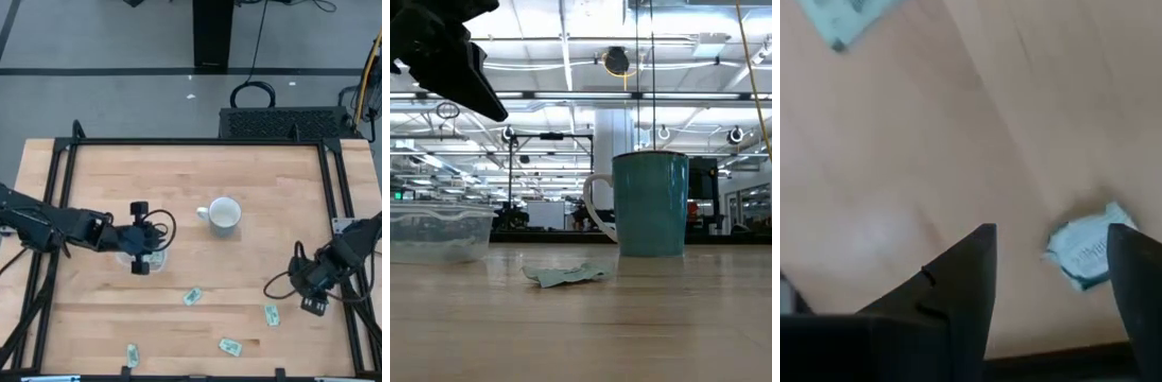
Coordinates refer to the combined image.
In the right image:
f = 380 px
Query: Can you tell me how I should move the hand, sideways, vertically and forward or back, to get to the crumpled pale green packet at 1086,248? Roughly is fine. Don't use digits.
Result: Right by one inch / down by two inches / forward by two inches.
